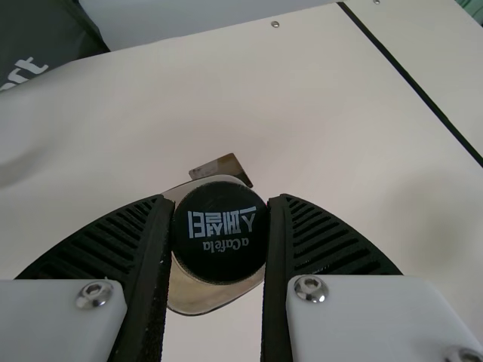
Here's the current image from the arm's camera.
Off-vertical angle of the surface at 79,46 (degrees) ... 12°
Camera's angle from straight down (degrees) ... 27°
